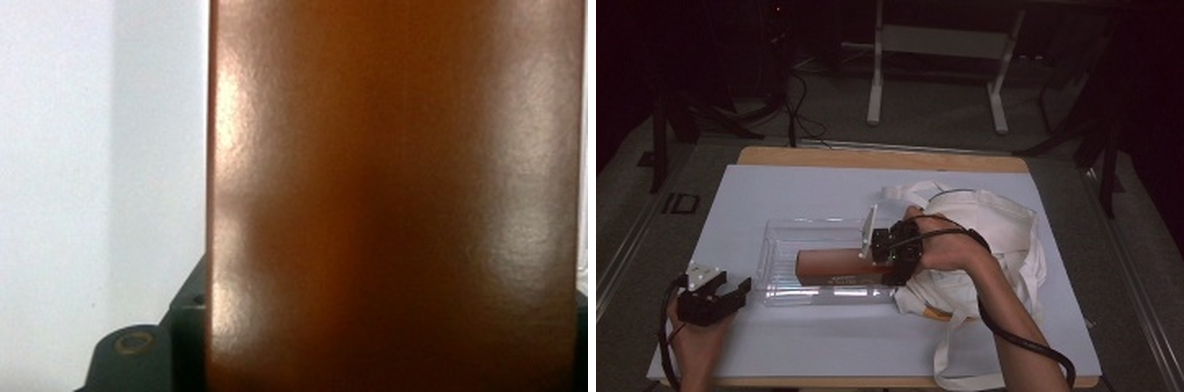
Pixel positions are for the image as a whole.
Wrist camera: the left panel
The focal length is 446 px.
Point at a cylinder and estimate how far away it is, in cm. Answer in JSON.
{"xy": [391, 245], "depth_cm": 6.8}
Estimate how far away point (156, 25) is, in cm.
18.3
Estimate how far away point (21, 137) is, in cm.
18.3
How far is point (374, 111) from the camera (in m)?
0.066
